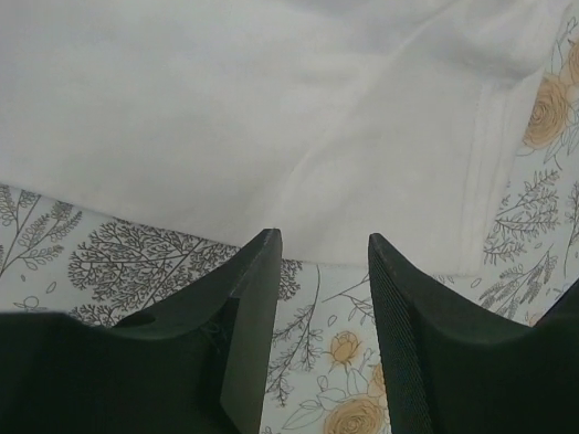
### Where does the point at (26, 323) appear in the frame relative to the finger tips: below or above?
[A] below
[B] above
A

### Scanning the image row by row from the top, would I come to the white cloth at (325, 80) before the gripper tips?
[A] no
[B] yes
B

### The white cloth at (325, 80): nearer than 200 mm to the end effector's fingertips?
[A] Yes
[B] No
A

